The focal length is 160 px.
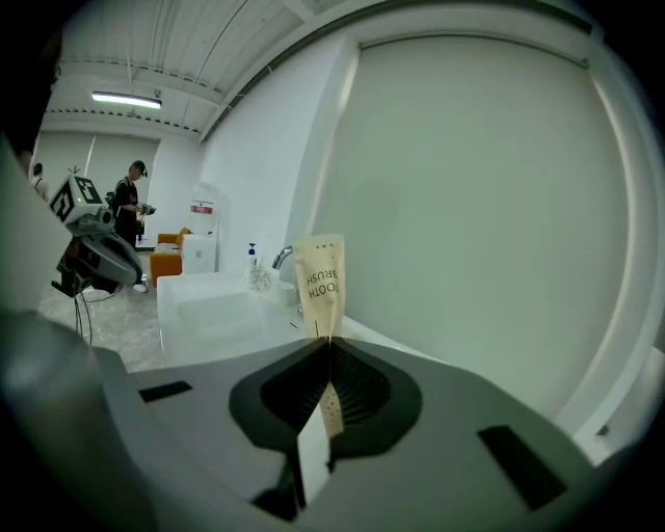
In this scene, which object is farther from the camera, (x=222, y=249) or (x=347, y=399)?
(x=222, y=249)

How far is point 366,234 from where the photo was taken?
0.648m

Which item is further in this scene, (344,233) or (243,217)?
(243,217)

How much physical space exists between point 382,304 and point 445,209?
43.6 centimetres

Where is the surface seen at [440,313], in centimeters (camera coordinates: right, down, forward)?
(39.2, 18.3, 49.5)

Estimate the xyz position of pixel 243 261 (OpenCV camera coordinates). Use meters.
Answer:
(-0.591, -0.013, 0.957)

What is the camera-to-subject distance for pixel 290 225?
2.346 ft

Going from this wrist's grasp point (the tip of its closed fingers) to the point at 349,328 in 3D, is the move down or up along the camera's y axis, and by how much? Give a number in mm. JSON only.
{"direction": "down", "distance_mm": 166}

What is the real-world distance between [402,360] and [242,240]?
3.654 ft

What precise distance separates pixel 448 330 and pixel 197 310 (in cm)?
93.4

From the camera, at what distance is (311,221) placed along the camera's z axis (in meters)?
0.801

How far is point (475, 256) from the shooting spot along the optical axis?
16.75 inches

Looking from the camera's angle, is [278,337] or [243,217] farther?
[243,217]

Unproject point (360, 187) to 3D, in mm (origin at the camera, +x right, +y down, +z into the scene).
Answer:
(120, -337, 653)

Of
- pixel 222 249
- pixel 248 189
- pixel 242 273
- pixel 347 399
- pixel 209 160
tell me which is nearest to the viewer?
pixel 347 399

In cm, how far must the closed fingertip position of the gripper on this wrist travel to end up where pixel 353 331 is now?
42.5

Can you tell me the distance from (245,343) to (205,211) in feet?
4.106

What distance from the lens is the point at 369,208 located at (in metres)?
0.633

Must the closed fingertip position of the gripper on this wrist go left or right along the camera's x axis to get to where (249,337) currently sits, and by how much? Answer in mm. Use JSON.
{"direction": "left", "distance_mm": 321}

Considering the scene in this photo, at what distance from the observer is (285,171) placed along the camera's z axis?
703mm

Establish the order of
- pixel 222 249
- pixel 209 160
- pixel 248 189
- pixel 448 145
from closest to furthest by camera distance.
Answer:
pixel 448 145, pixel 248 189, pixel 222 249, pixel 209 160

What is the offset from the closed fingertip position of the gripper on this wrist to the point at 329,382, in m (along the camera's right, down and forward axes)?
(0.005, 0.036, -0.006)

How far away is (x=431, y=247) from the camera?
20.04 inches

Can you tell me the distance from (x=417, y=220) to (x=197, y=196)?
1.637 m

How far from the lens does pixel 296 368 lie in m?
0.074

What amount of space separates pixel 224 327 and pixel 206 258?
3.329 ft

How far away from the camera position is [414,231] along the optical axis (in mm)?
540
